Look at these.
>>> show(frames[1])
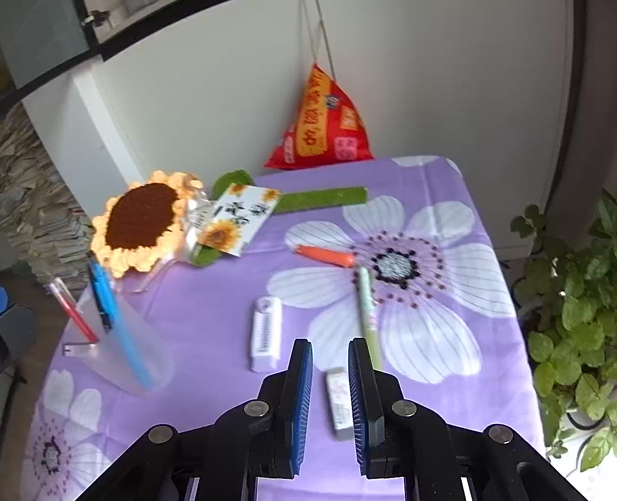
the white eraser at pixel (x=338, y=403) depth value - 222 millimetres
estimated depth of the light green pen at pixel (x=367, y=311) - 281 millimetres
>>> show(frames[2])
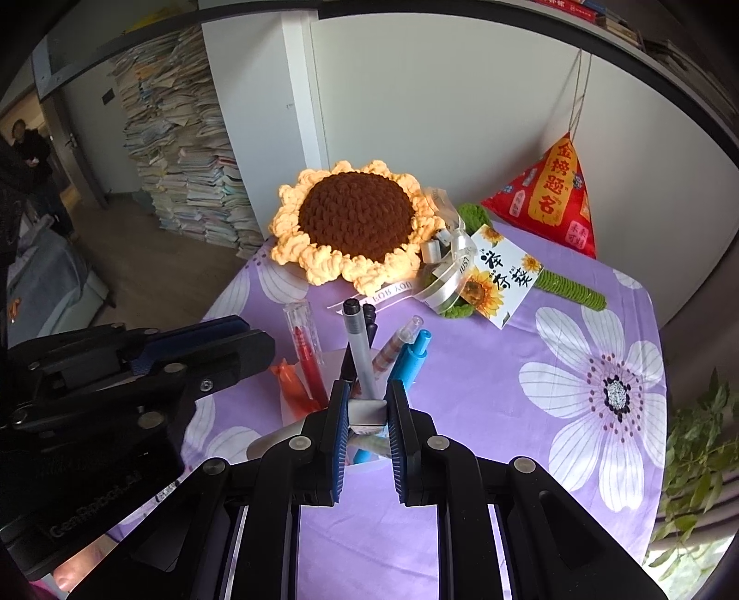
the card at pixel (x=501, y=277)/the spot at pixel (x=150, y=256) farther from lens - The spot at pixel (x=150, y=256)
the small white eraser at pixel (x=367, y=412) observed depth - 114 millimetres
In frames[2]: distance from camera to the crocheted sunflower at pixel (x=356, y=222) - 275 millimetres
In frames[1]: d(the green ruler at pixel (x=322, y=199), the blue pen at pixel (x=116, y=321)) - 277 millimetres
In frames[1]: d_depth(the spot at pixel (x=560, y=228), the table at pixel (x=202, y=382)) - 414 millimetres
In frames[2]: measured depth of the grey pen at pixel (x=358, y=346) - 134 millimetres
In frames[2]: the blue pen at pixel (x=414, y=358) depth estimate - 129 millimetres
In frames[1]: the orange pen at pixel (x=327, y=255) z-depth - 335 millimetres
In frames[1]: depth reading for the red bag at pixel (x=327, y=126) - 494 millimetres
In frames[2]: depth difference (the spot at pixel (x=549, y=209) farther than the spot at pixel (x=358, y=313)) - 231 millimetres
